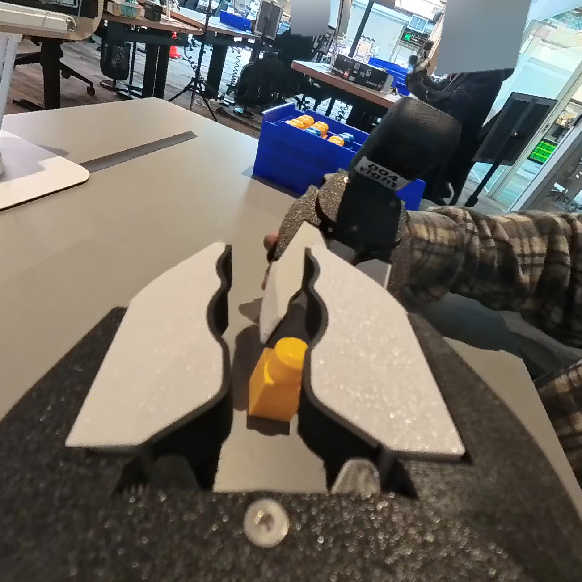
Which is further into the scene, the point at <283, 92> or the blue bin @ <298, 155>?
The point at <283, 92>
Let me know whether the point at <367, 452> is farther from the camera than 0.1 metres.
No
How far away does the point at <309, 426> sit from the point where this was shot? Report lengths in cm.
7.6 centimetres
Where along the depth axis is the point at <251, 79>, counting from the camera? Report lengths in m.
4.123 metres
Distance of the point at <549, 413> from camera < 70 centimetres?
Yes
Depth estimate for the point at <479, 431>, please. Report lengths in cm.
7.0 centimetres
